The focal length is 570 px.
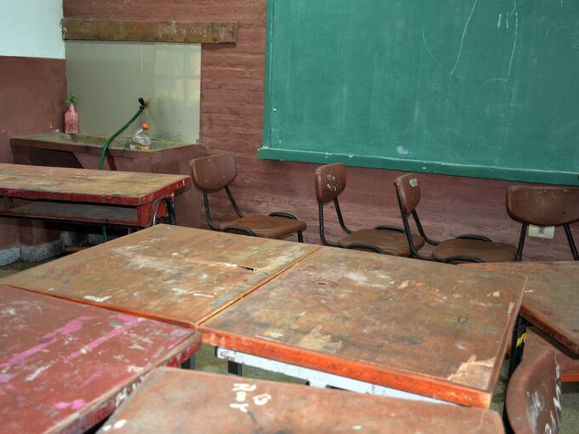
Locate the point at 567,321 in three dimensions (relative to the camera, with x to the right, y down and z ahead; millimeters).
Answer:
(717, 271, 1479)

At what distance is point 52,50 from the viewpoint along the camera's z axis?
4410mm

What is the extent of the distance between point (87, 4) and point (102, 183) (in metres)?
2.20

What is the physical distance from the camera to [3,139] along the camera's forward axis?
402cm

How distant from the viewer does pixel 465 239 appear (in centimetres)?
332

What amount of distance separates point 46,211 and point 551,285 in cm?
226

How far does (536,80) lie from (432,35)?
663 millimetres

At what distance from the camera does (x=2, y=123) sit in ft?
13.1

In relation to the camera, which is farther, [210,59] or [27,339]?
[210,59]

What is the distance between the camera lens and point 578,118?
10.8 feet

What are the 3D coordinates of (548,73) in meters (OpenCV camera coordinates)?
(1.49, -0.83, 3.30)

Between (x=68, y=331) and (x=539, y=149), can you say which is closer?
(x=68, y=331)

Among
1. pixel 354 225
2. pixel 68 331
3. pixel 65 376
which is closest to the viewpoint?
pixel 65 376

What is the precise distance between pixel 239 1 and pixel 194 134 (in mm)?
1004

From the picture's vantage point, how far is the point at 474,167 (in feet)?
11.6

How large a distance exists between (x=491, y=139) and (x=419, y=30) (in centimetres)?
80

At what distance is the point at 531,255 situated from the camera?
140 inches

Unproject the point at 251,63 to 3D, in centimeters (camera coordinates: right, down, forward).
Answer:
(-26, -107, 401)

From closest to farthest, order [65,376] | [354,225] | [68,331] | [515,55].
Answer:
[65,376]
[68,331]
[515,55]
[354,225]

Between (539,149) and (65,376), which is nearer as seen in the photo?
(65,376)

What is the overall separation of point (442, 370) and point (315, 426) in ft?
1.03

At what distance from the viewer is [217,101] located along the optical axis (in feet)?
13.7

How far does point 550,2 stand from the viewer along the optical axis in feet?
10.6
